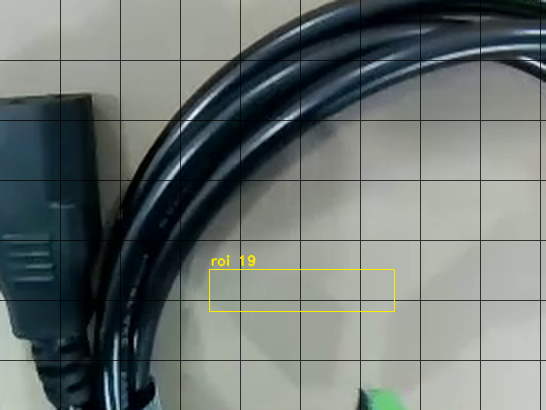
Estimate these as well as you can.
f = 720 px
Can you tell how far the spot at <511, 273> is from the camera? 14.8 cm.
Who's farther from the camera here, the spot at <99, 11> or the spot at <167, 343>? The spot at <167, 343>.
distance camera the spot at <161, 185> 12.6 cm.
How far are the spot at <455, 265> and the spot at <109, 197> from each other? 7.1 cm.
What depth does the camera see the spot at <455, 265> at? 14.7 cm.
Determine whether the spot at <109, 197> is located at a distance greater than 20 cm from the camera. No.
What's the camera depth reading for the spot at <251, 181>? 13.7 cm.
